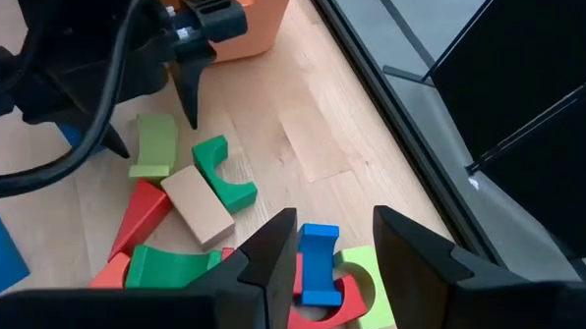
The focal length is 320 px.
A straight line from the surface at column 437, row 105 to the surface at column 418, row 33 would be twenty inches long.
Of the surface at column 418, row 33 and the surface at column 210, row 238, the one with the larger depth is the surface at column 418, row 33.
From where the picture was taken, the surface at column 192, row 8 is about eight inches away.
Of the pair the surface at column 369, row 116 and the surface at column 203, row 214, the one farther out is the surface at column 369, row 116.
